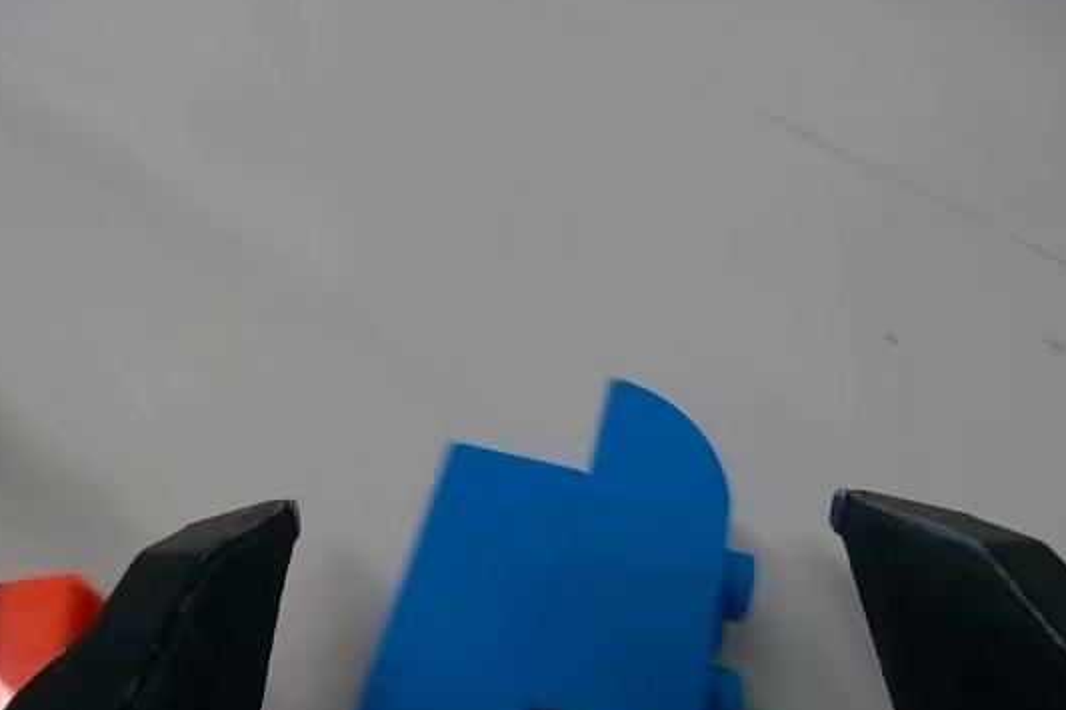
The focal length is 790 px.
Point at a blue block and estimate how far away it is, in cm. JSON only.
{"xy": [567, 601], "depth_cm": 9.7}
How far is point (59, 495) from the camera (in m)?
0.136
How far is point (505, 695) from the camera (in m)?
0.091
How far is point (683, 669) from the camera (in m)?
0.091
